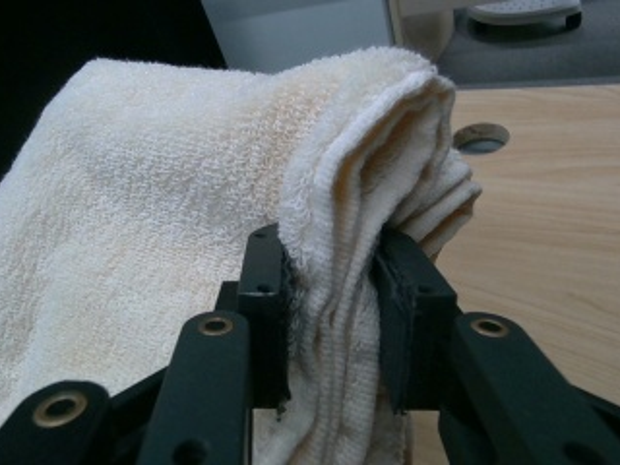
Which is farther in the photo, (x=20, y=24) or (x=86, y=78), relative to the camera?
(x=20, y=24)

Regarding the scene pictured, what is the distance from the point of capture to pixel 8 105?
1047 millimetres

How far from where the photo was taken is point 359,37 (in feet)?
4.630

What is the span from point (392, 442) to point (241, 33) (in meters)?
1.610

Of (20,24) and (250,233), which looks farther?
(20,24)

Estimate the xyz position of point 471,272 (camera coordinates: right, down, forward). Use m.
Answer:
(0.108, 0.027, 0.288)

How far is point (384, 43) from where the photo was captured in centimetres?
140.6

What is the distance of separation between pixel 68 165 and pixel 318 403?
110 millimetres

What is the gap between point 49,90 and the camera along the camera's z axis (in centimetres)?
112.2

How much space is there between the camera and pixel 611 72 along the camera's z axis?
1.301 meters

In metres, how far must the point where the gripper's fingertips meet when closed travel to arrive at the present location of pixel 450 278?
0.200

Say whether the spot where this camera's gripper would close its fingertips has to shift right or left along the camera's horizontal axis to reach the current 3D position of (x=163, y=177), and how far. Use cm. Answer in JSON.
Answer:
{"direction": "left", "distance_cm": 4.1}

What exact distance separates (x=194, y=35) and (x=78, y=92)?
4.866 ft

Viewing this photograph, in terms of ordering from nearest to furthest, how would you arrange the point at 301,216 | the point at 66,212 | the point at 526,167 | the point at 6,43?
the point at 301,216
the point at 66,212
the point at 526,167
the point at 6,43

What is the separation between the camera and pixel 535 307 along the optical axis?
257mm

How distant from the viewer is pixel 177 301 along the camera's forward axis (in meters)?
0.110

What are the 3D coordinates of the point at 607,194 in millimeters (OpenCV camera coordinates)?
(206, -26, 300)

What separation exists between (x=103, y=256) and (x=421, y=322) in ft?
0.313

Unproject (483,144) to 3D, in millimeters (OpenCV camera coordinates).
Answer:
(152, -78, 378)

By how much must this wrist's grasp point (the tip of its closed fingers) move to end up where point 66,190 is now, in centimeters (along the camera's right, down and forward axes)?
(-8.2, -2.2, 1.9)

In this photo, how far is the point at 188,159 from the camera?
0.328ft

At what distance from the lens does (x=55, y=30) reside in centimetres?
110.8

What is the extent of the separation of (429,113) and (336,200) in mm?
28

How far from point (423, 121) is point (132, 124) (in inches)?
3.05

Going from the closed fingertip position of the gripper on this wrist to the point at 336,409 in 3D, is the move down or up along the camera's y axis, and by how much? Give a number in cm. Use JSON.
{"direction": "down", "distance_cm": 2.7}

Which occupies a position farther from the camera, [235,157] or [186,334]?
[235,157]

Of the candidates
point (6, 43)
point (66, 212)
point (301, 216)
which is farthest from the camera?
point (6, 43)
